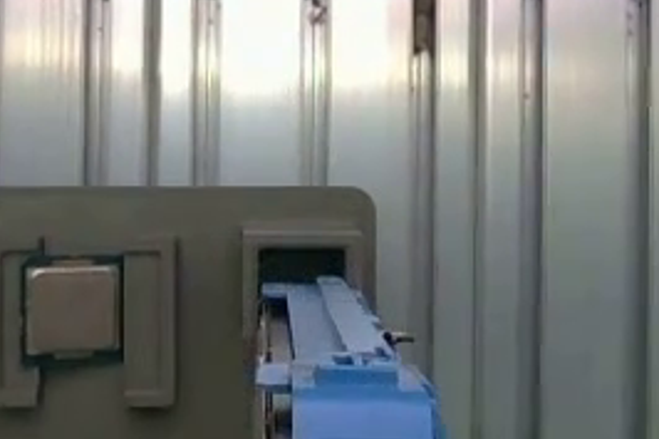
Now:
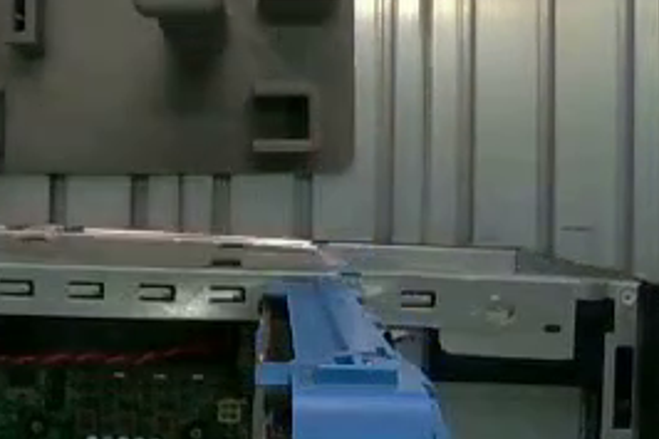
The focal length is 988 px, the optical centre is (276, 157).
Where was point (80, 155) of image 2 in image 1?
out of view
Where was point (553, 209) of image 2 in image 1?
out of view
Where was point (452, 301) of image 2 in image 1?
out of view
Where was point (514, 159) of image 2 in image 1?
out of view
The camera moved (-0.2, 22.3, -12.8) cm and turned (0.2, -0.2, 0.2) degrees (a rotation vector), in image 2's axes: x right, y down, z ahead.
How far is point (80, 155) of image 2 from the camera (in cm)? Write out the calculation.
Same point in image 1: out of view, so can't triangulate
Estimated depth ≈ 47.4 cm
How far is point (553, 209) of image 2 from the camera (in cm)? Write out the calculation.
Same point in image 1: out of view, so can't triangulate
Estimated depth ≈ 48.6 cm
